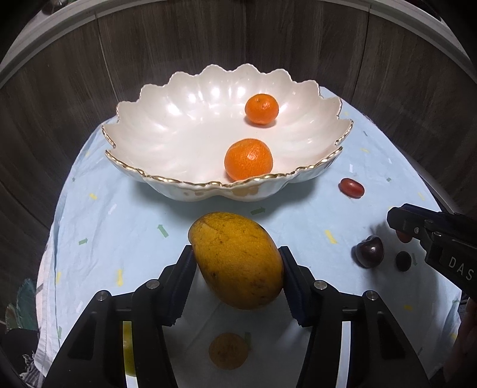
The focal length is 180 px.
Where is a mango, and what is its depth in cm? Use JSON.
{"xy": [237, 258], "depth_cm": 9.0}
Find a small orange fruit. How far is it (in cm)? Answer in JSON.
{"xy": [249, 158], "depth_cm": 15.2}
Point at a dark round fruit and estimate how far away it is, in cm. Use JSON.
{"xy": [370, 251], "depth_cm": 11.9}
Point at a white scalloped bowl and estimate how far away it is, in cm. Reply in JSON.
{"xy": [171, 139], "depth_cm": 22.5}
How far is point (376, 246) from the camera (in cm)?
11.8
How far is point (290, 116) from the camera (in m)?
0.240
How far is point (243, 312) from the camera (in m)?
0.117
